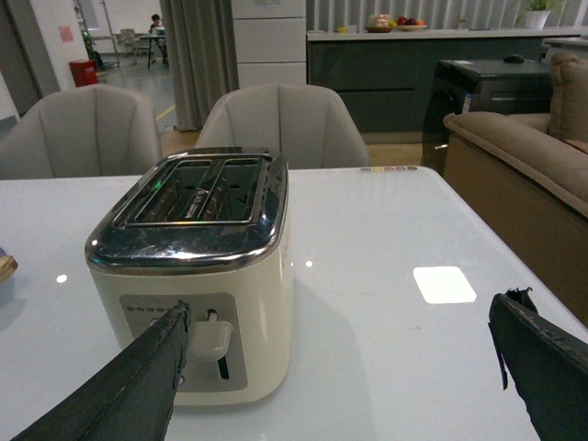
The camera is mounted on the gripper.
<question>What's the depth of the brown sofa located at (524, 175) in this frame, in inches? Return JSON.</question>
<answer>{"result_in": 46.5}</answer>
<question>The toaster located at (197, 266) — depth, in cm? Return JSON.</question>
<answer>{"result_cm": 24.6}</answer>
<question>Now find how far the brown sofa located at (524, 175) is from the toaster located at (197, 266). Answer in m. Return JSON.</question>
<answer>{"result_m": 1.252}</answer>
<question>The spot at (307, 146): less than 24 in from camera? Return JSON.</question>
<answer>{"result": false}</answer>
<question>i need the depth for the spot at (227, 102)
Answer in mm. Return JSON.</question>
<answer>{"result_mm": 1008}</answer>
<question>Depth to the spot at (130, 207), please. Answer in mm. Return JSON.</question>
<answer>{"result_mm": 312}</answer>
